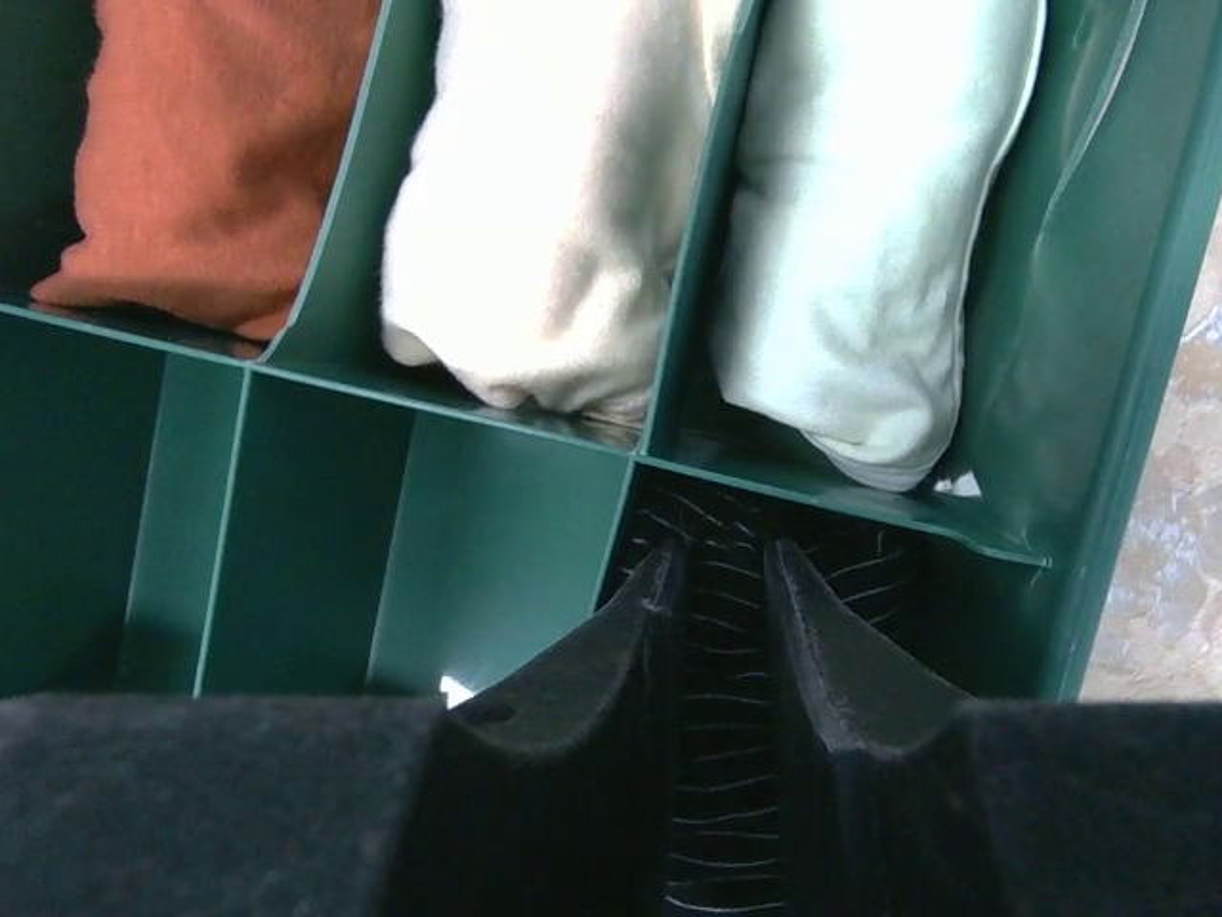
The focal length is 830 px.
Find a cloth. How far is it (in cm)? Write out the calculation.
Position in the image: (888, 96)
Endpoints: (737, 193), (970, 246)
Size in the image = √((970 − 737)² + (246 − 193)²) = 239 px
Actual size ≈ 4.3 cm
Depth = focal length × actual size ÷ size in the image = 830 × 4.3 ÷ 239 = 14.9 cm
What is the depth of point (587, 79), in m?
0.132
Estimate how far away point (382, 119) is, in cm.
13.8
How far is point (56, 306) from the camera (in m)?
0.133
